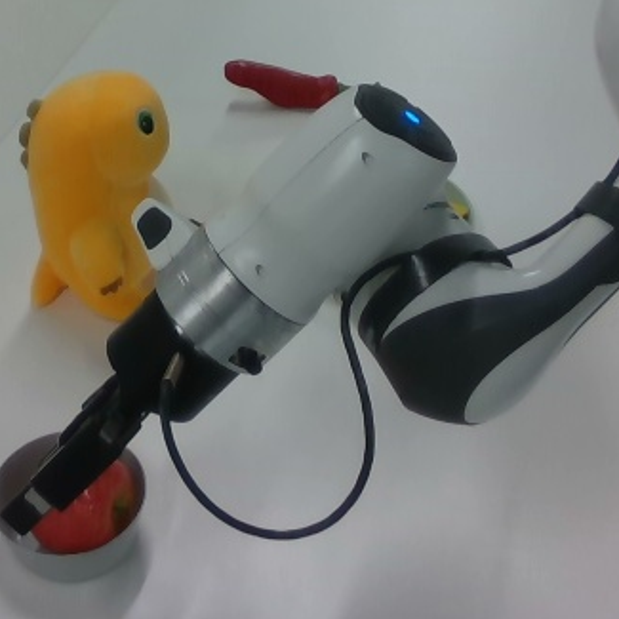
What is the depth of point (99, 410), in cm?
69.9
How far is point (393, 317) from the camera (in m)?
0.683
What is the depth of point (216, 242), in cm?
67.1
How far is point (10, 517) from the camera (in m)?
0.712
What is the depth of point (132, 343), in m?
0.696
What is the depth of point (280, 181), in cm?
65.1
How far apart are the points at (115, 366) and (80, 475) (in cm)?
6.7
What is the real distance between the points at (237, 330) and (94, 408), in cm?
11.3
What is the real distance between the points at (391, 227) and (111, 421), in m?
0.202
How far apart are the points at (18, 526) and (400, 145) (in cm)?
32.7
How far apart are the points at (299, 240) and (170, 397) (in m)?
0.126
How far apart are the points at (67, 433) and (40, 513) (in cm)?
5.3
